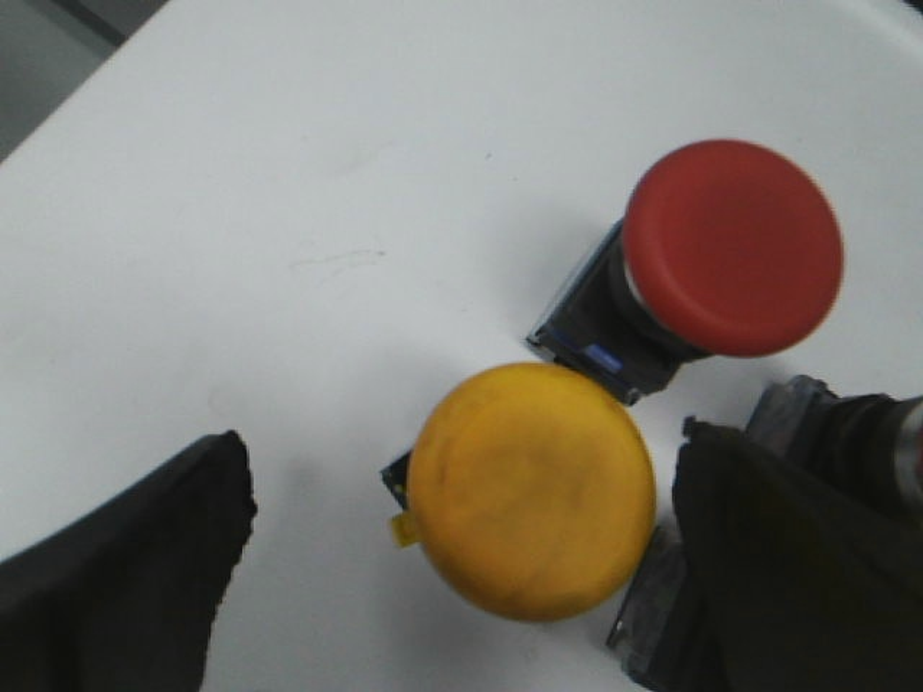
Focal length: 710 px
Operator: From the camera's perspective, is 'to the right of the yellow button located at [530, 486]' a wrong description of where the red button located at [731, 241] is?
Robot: no
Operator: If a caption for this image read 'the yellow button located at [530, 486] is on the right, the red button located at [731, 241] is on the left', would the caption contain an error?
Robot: yes
